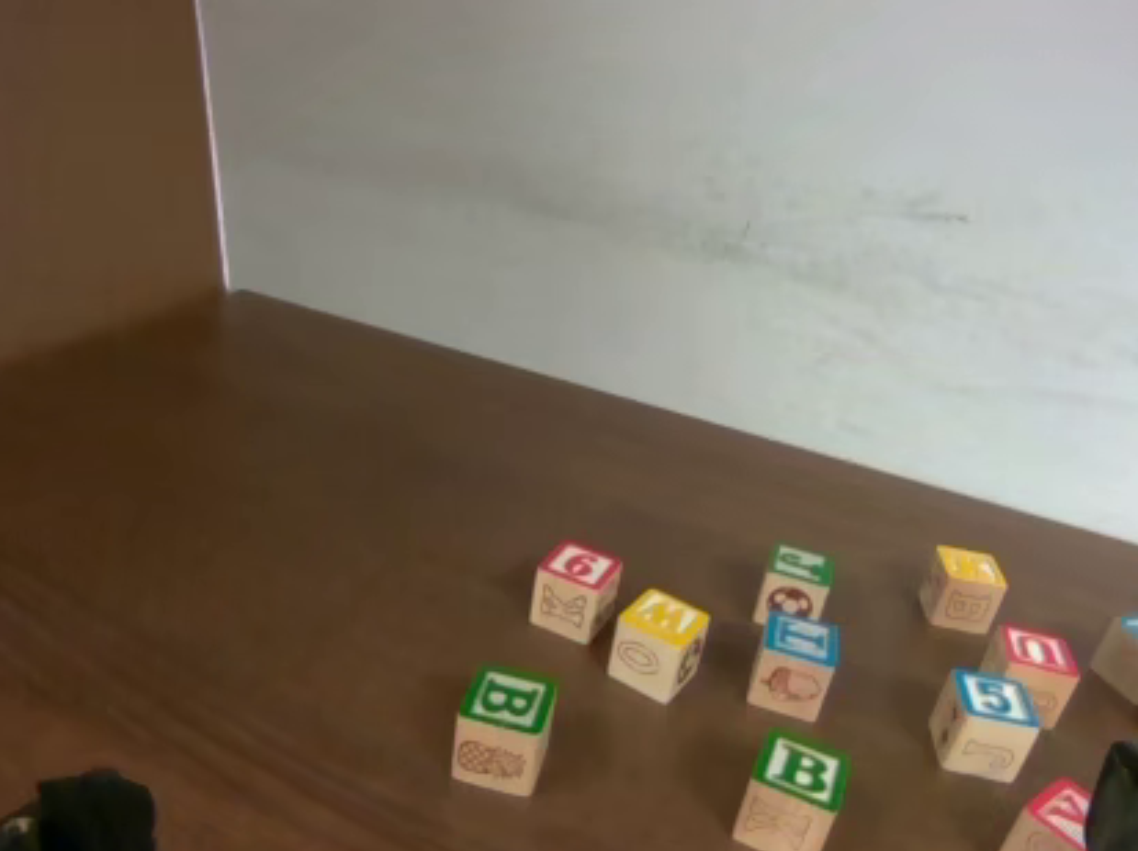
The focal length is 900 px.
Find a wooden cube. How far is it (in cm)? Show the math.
Location: (502, 714)
Opposite edges: (489, 786), (517, 674)
Apparent span = sqrt((517 - 489)^2 + (786 - 674)^2) = 115 px
True span: about 4.0 cm
Distance = focal length * true span / apparent span = 900 * 4.0 / 115 = 31.3 cm
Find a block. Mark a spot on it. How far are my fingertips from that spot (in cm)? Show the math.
Where the fingertips would meet: pixel (586, 814), depth: about 9.5 cm
Block: pixel (792, 802), depth: about 29.9 cm
Ahead = object depth - fingertip depth = 29.9 - 9.5 = 20.4 cm
Right of the fingertips: about 6.7 cm
Down from the fingertips: about 6.8 cm
Distance = sqrt(ahead^2 + right^2 + down^2) = sqrt(20.4^2 + 6.7^2 + 6.8^2) = 22.5 cm
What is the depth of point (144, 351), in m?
0.61
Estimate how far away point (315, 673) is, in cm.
35.6
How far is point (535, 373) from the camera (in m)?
0.67
